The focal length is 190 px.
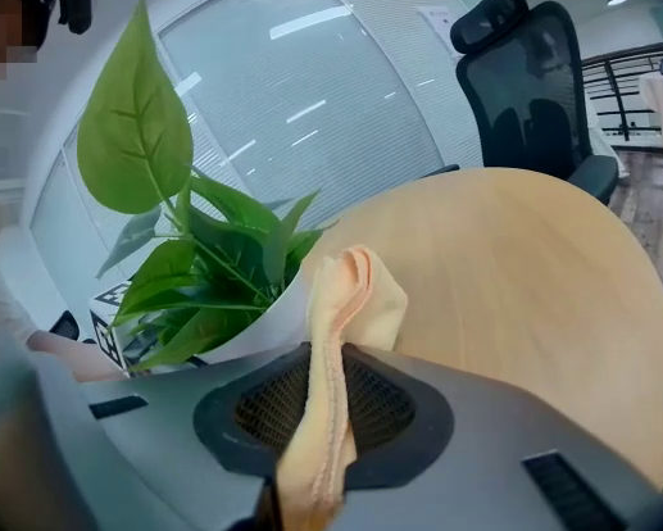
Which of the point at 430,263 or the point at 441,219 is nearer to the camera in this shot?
the point at 430,263

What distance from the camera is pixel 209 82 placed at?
0.676 metres

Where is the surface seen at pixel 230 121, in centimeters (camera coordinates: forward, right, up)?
(78.1, -53.1, 74.6)

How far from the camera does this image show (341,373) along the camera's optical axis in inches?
4.00

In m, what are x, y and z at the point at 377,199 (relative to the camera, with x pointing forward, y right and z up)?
(0.686, 0.173, 0.244)

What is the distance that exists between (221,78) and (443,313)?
4.444 ft

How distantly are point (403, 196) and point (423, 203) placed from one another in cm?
13.9

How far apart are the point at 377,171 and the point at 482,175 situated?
0.735 m

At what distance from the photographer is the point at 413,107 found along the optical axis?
0.889m

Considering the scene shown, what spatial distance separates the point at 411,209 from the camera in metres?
0.420

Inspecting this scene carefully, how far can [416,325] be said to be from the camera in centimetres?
17.8

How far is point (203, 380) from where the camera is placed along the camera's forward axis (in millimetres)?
64

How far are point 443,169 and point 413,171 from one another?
0.414 meters

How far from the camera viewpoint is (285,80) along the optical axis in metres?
0.747

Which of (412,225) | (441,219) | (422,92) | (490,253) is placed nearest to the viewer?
(490,253)

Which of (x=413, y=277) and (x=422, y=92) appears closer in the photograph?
(x=413, y=277)

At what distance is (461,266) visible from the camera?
0.661 feet
